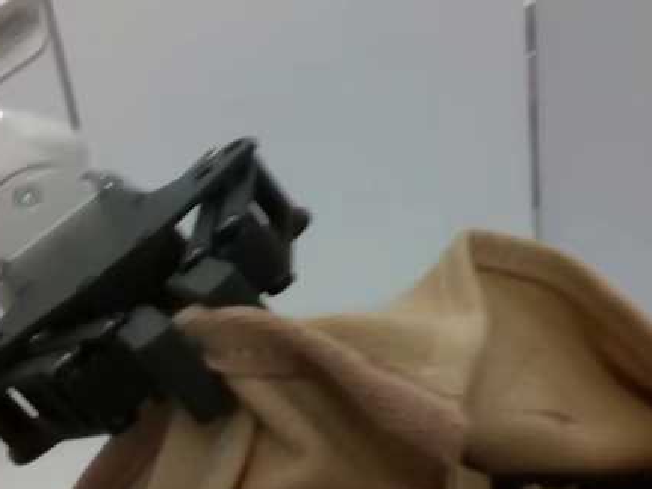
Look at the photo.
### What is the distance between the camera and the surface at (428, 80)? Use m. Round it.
0.80 meters.

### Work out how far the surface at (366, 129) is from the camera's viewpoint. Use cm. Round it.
80 centimeters.

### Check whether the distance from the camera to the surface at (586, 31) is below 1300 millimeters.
Yes.

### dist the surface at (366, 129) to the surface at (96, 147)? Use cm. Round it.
23 centimeters.

